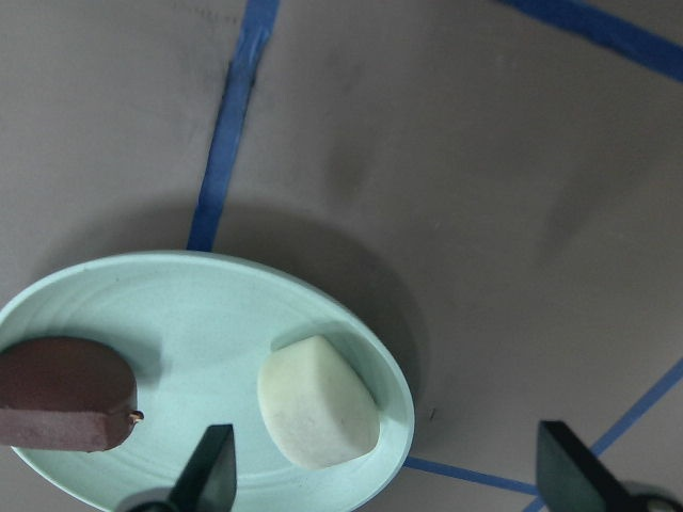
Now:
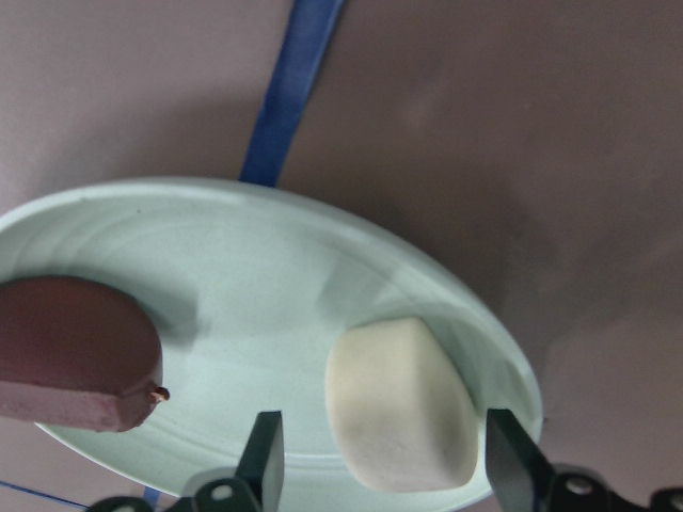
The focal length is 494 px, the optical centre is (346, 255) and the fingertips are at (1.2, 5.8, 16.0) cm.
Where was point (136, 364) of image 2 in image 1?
[117, 391]
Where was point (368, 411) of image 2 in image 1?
[288, 400]
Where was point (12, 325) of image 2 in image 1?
[24, 371]
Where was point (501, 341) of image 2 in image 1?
[374, 343]
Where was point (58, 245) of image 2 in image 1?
[57, 312]
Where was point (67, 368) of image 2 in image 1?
[66, 397]
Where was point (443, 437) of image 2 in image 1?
[340, 411]
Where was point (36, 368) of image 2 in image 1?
[43, 399]
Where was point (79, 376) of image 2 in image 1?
[76, 401]
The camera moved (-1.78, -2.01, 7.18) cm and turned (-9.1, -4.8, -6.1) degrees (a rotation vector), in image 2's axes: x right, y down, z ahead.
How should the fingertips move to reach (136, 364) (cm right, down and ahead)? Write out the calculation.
In image 1: (117, 391)
Lens distortion: small
Without the rotation = (117, 391) rotated by (9.1, 4.8, 6.1) degrees = (162, 285)
Shift in y = 285 − 364 = -79 px
Pixels from centre = 285 − 255 = 30 px
Depth = (focal length × move down − pixels from centre × move ahead) ÷ shift = (494 × (-2.01) − 30 × 7.18) ÷ (-79) = (-992.94 − 215.4) ÷ (-79) = -1208.34 ÷ (-79) = 15.3 cm
Right of the camera = (x − centre x) × depth ÷ focal length = (136 − 346) × 15.3 ÷ 494 = -6.5 cm
Down from the camera = (y − centre y) × depth ÷ focal length = (364 − 255) × 15.3 ÷ 494 = 3.4 cm
Offset = (right, down, depth) − fingertips = (-6.5, 3.4, 15.3) − (1.2, 5.8, 16.0) = (-7.7, -2.4, -0.7) cm
If I closed now, would that point be between the fingertips? no
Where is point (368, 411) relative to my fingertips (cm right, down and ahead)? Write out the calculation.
In image 1: (288, 400)
Lens distortion: small
Without the rotation = (288, 400) rotated by (9.1, 4.8, 6.1) degrees = (320, 313)
Shift in y = 313 − 411 = -98 px
Pixels from centre = 313 − 255 = 58 px
Depth = (focal length × move down − pixels from centre × move ahead) ÷ shift = (494 × (-2.01) − 58 × 7.18) ÷ (-98) = (-992.94 − 416.44) ÷ (-98) = -1409.38 ÷ (-98) = 14.4 cm
Right of the camera = (x − centre x) × depth ÷ focal length = (368 − 346) × 14.4 ÷ 494 = 0.6 cm
Down from the camera = (y − centre y) × depth ÷ focal length = (411 − 255) × 14.4 ÷ 494 = 4.5 cm
Offset = (right, down, depth) − fingertips = (0.6, 4.5, 14.4) − (1.2, 5.8, 16.0) = (-0.6, -1.3, -1.6) cm
If I closed now, would that point be between the fingertips? maybe
